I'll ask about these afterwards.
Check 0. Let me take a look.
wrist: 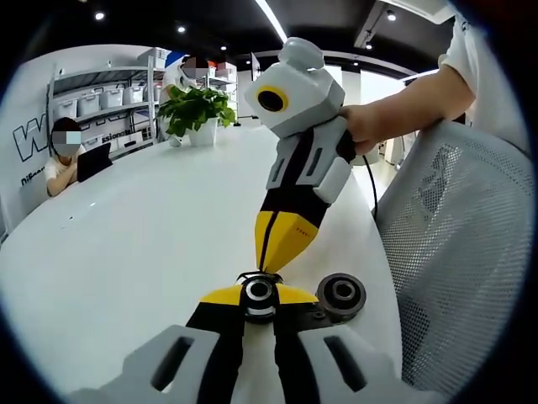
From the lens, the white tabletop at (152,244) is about 19.0 cm away.
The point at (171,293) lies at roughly 13.3 cm from the camera.
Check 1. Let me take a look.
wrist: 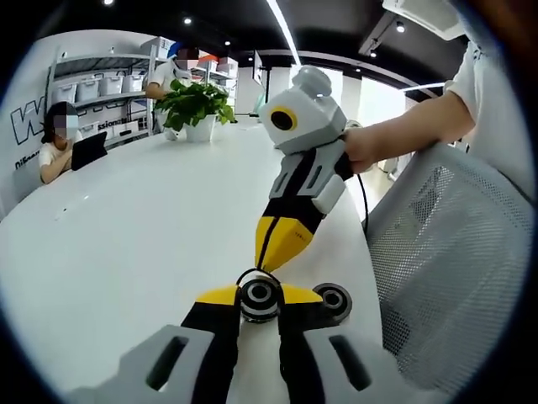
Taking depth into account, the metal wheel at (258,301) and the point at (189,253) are 10.5 cm apart.
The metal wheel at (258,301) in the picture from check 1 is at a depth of 12.8 cm.
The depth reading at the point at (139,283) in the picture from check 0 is 13.5 cm.
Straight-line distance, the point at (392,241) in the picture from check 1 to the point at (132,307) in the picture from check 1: 32.0 cm.
